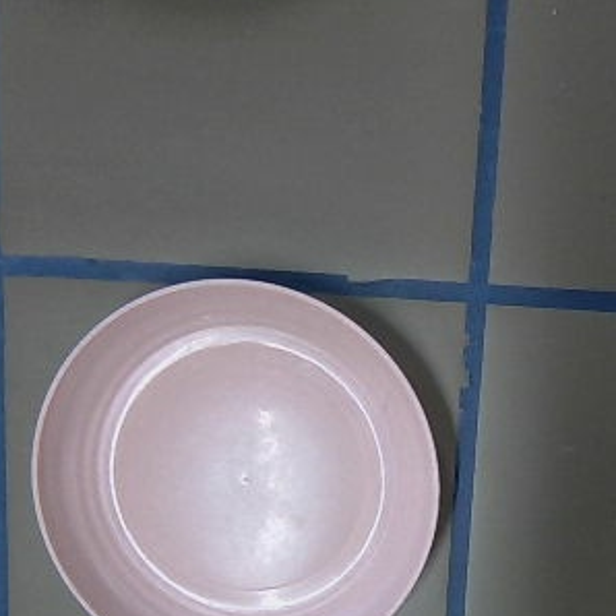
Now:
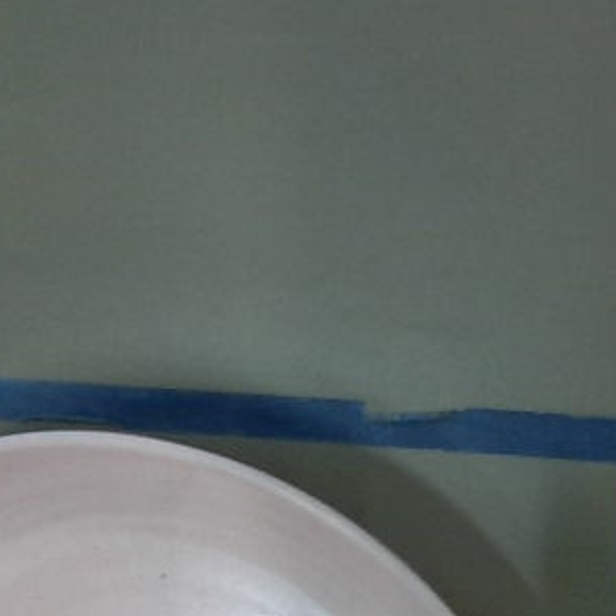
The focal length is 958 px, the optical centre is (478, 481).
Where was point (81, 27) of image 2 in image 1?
[222, 104]
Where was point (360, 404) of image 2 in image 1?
[345, 275]
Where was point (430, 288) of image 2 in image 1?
[378, 224]
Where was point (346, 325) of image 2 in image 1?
[340, 240]
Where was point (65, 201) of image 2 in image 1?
[209, 181]
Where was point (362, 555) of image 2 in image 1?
[348, 341]
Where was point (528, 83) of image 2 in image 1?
[421, 139]
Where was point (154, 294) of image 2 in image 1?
[250, 224]
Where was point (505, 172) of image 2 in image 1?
[411, 175]
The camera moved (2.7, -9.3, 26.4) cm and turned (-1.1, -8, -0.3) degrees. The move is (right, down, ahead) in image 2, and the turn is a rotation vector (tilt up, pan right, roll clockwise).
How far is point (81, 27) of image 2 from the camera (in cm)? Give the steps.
Same point in image 1: (222, 104)
Lens distortion: small
With the camera's turn undone = (222, 104) rotated by (1.1, 8, 0.3) degrees = (362, 92)
Parallax in x = 362 - 81 = 281 px
Pixels from centre = 362 - 478 = -116 px
Depth = (focal length * move right - pixels from centre * move ahead) / parallax = (958 * 2.7 - (-116) * 26.4) / 281 = (2586.6 - (-3062.4)) / 281 = 5649 / 281 = 20.1 cm
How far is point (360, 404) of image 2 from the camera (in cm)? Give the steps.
Same point in image 1: (345, 275)
Lens distortion: small
With the camera's turn undone = (345, 275) rotated by (1.1, 8, 0.3) degrees = (480, 257)
Parallax in y = 257 - 404 = -147 px
Pixels from centre = 257 - 481 = -224 px
Depth = (focal length * move down - pixels from centre * move ahead) / parallax = (958 * (-9.3) - (-224) * 26.4) / (-147) = (-8909.4 - (-5913.6)) / (-147) = -2995.8 / (-147) = 20.4 cm
